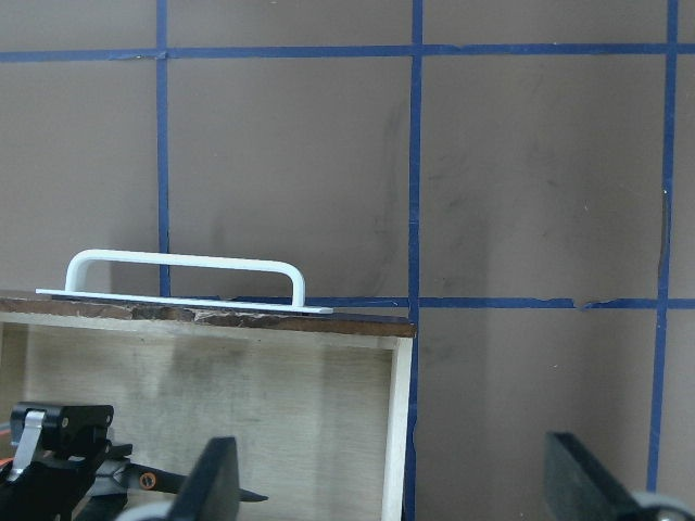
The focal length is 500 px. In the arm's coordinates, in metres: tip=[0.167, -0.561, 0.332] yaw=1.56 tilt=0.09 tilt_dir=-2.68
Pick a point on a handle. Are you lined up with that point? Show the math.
Handle: at (76, 276)
Spot straight below the gripper: (379, 343)
Gap right in the image ≈ -0.222 m
Gap up in the image ≈ 0.047 m
Image right, in the arm's axes = (cos(yaw), sin(yaw)) = (cos(1.56), sin(1.56)) = (0.011, 1.000)
Image up, in the arm's axes = (-sin(yaw), cos(yaw)) = (-1.000, 0.011)
Move = gap right * image right + gap up * image up = -0.222 * (0.011, 1.000) + 0.047 * (-1.000, 0.011) = (-0.049, -0.221) m
Goal = tip + move = (0.167, -0.561) + (-0.049, -0.221) = (0.118, -0.782) m
Distance to move = sqrt((-0.049)^2 + (-0.221)^2) = 0.226 m
Lined up (within 0.02 m)? 0.226 >= 0.02, so no
